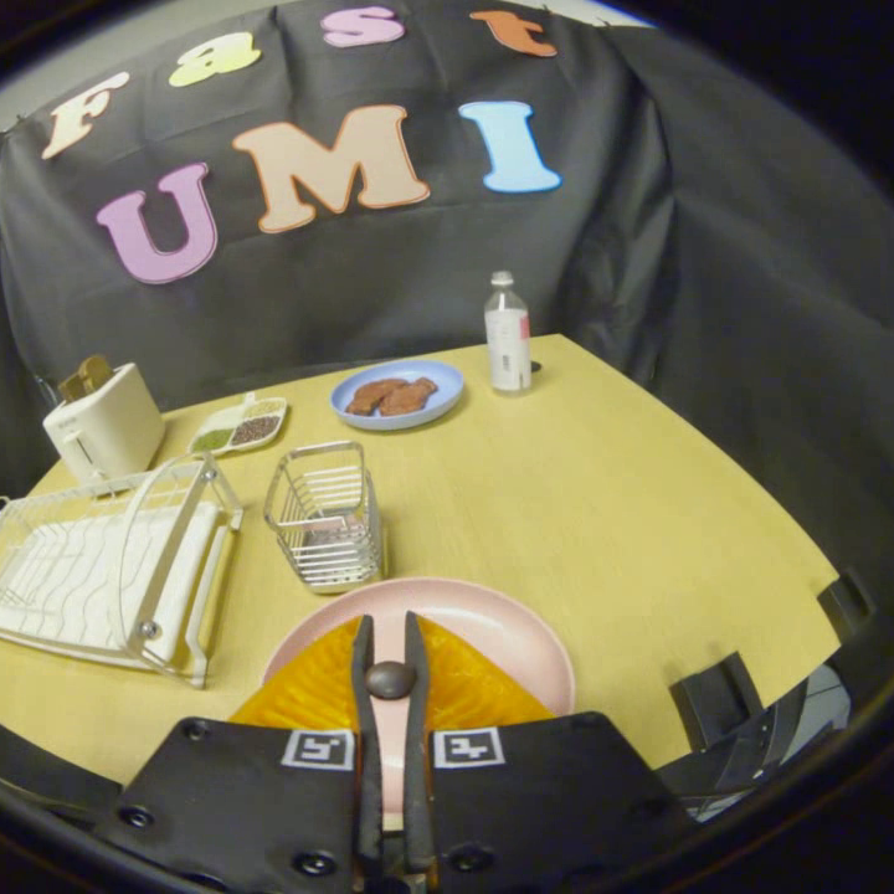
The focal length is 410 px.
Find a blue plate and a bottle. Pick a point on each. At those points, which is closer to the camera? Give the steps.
Blue plate: at (409, 370), depth ~ 64.7 cm
Bottle: at (502, 312), depth ~ 48.5 cm
Comparison: 48.5 < 64.7
Closer to the camera: bottle
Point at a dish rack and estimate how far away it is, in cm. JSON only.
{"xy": [88, 573], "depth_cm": 37.2}
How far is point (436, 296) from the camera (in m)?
0.76
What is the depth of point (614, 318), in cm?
74.4
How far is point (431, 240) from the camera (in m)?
0.69
